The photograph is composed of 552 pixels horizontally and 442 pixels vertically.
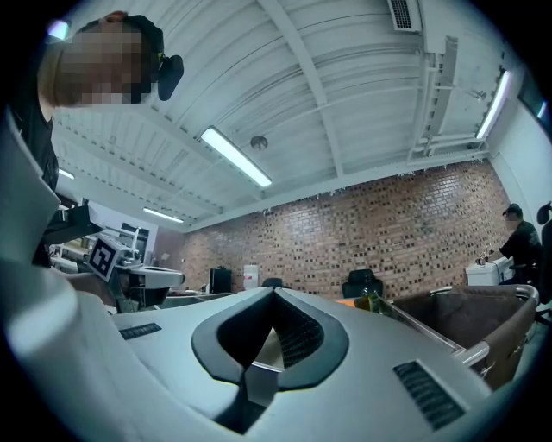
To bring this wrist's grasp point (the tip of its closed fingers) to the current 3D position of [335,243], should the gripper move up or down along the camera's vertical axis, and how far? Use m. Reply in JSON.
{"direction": "down", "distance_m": 0.348}

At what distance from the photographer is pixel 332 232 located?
99.15 inches

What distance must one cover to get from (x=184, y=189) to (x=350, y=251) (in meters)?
5.254

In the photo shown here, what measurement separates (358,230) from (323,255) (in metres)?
0.847

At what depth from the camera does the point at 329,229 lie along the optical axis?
2.585 m

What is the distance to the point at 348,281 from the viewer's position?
190.9 cm

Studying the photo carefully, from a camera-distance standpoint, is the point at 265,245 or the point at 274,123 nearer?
the point at 274,123

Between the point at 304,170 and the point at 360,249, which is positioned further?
the point at 304,170

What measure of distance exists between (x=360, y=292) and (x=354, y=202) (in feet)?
5.865

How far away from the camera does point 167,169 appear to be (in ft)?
10.403

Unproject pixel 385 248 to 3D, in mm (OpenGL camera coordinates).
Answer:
(2084, -443, -1879)

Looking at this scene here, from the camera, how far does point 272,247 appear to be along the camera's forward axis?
3.217 meters

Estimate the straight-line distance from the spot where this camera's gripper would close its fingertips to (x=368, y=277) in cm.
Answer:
239.0

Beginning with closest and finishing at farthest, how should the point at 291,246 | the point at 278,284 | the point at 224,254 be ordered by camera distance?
the point at 278,284, the point at 291,246, the point at 224,254

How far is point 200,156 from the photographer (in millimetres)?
2563

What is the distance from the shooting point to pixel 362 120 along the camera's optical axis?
1798 mm

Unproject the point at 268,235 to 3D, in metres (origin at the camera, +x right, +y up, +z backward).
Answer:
(-0.033, -0.308, -3.430)

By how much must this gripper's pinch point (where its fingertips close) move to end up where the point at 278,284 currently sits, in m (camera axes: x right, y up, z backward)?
(0.140, -0.921, -1.860)

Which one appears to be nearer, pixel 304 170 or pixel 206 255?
pixel 304 170

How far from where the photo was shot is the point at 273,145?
2607 millimetres

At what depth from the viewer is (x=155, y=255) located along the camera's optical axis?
6545 mm

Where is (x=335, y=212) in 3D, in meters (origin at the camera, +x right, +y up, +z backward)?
(1.421, 0.238, -2.645)

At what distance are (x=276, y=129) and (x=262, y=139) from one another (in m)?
0.961

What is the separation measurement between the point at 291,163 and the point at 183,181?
3.457m

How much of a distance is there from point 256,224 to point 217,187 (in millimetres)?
1827

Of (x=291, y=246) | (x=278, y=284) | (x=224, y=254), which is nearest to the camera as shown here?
(x=278, y=284)

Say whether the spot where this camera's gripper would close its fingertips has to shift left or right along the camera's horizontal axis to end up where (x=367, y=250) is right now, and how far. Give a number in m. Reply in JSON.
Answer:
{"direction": "right", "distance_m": 1.805}
